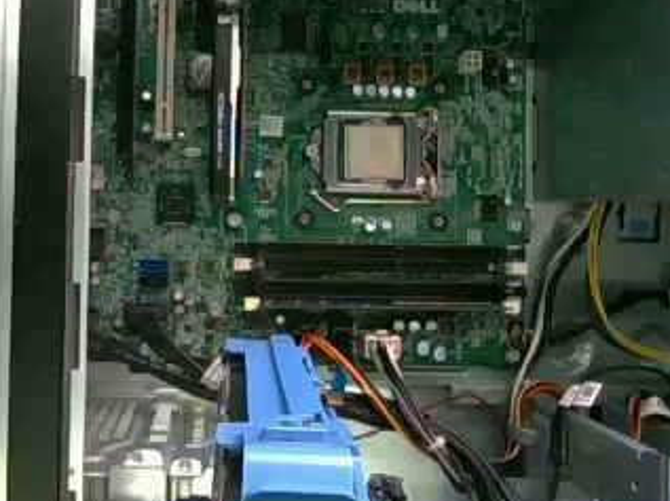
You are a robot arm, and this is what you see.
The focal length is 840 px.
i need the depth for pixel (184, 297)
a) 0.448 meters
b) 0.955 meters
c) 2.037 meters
a)
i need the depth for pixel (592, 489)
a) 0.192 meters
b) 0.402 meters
b)
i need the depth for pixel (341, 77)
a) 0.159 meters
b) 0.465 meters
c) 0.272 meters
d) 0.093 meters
b)
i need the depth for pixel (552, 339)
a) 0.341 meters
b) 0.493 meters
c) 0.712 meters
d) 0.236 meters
b)
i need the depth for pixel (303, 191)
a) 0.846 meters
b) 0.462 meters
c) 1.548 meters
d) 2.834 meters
b)
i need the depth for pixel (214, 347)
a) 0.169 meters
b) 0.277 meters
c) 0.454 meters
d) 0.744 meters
c)
